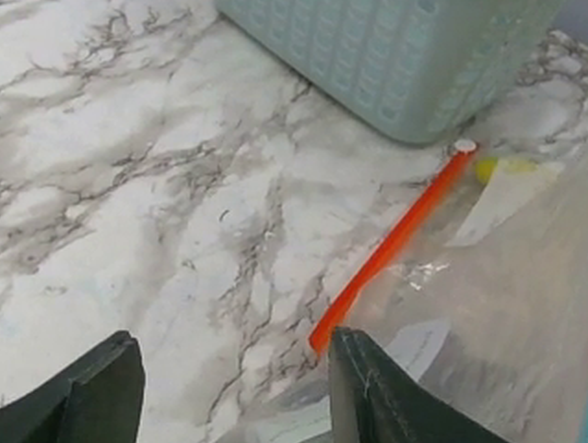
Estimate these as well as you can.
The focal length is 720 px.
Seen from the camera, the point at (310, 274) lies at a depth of 44.8 cm.
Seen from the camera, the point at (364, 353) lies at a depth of 12.4 cm.
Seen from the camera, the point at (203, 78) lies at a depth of 55.0 cm.
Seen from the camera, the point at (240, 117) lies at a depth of 52.9 cm.
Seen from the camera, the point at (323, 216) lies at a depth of 48.1 cm.
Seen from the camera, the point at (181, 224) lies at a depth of 45.4 cm.
